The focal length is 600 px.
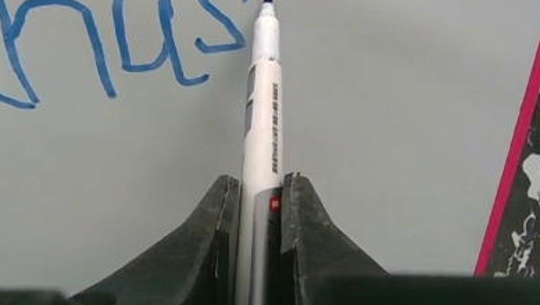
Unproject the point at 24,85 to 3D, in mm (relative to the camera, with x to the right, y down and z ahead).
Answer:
(-81, -22, 201)

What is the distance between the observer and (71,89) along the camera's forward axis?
0.672 ft

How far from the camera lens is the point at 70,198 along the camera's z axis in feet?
0.78

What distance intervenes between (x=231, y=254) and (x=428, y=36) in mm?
131

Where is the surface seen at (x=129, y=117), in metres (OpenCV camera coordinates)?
(-0.050, -0.013, 0.216)

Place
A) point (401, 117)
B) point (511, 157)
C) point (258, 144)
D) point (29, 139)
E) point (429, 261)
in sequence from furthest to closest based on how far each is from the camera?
1. point (429, 261)
2. point (511, 157)
3. point (401, 117)
4. point (29, 139)
5. point (258, 144)

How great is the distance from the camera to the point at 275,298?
0.370ft

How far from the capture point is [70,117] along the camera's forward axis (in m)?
0.21

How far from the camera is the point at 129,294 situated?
0.08 m

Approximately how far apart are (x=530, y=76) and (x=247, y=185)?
0.15 metres

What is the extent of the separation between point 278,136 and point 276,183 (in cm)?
1.7

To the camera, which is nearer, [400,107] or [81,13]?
[81,13]

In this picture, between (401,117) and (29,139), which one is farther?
(401,117)

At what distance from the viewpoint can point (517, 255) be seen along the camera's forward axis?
0.37 m

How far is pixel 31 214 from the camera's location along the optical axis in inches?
9.44

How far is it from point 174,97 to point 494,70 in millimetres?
121

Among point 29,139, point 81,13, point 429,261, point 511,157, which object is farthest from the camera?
point 429,261

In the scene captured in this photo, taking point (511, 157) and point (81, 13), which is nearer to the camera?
point (81, 13)

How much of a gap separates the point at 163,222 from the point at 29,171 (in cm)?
5.7

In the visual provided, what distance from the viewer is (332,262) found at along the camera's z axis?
9.2cm

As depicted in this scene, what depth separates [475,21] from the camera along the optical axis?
21.1 centimetres

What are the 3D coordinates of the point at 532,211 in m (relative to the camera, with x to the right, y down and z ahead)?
(0.168, 0.038, 0.381)

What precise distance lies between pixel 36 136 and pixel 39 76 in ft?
0.08
